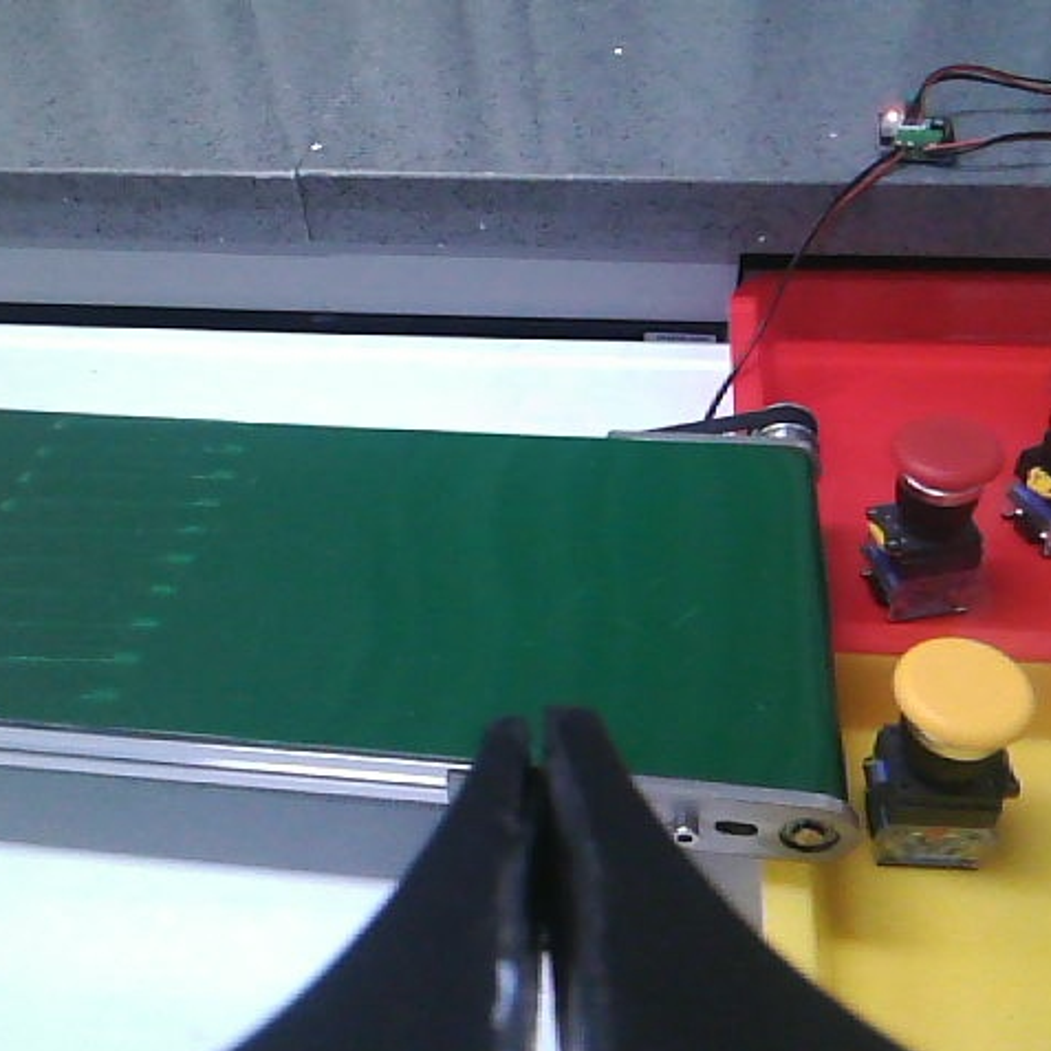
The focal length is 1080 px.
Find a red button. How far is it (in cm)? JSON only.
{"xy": [950, 452], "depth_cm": 38.6}
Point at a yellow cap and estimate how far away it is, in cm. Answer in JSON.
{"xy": [966, 695], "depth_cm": 31.0}
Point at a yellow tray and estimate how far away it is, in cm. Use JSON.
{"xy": [994, 959], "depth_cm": 33.0}
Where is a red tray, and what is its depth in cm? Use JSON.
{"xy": [878, 351], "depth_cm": 56.8}
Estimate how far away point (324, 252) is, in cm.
58.4
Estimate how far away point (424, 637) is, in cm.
34.6
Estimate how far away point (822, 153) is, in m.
0.534
